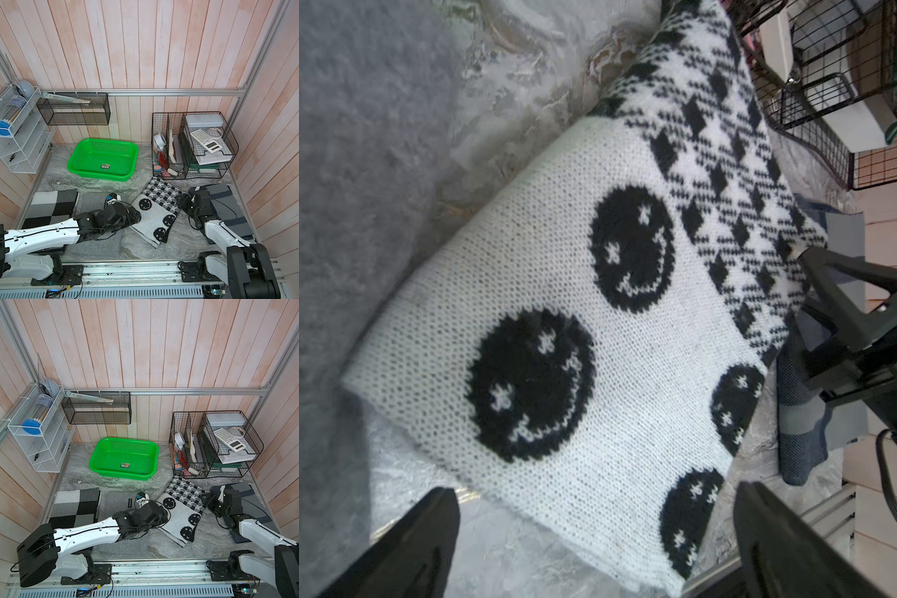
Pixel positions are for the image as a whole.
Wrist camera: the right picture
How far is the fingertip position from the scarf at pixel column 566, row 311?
0.079 m

